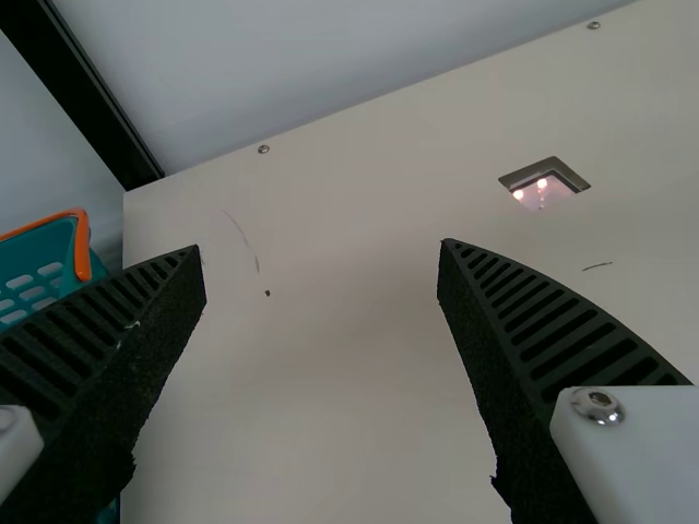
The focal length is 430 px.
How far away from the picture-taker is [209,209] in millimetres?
454

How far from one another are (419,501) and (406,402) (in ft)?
0.196

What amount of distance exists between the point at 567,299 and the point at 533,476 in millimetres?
40

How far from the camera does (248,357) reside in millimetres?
330

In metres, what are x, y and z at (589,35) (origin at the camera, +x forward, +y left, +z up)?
(0.538, -0.306, 0.281)

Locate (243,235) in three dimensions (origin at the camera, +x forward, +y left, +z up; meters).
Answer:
(0.418, 0.105, 0.020)

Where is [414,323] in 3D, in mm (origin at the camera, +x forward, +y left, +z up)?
(323, -49, -52)

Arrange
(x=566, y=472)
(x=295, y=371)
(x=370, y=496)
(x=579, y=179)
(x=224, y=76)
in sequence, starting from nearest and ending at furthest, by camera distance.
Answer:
(x=566, y=472), (x=370, y=496), (x=295, y=371), (x=579, y=179), (x=224, y=76)

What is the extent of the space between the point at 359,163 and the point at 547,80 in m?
0.248

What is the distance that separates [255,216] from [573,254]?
0.293 m

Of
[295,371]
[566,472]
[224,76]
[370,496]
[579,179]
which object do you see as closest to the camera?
[566,472]

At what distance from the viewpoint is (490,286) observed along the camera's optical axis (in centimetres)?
10.6

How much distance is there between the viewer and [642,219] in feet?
1.134

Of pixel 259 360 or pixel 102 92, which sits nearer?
pixel 259 360

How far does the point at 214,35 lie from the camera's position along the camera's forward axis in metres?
0.471

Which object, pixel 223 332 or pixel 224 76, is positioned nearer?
pixel 223 332

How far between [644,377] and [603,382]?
1.1cm

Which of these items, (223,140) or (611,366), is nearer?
(611,366)

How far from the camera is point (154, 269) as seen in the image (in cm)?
11.9

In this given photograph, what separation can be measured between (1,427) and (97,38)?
492mm

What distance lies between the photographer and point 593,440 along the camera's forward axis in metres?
0.063

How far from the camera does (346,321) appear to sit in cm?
33.5

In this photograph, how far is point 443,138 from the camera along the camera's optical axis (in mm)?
461
